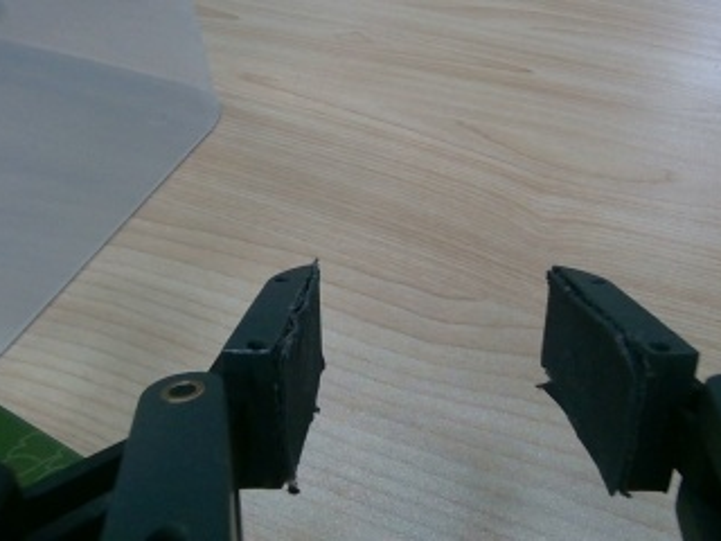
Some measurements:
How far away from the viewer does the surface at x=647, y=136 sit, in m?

0.22 m

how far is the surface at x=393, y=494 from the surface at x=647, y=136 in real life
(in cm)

20 cm

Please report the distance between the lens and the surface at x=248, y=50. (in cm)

28 cm

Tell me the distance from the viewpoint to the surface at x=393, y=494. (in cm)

13 cm

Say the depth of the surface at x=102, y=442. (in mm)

147 mm

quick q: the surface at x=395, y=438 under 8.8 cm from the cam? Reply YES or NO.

NO

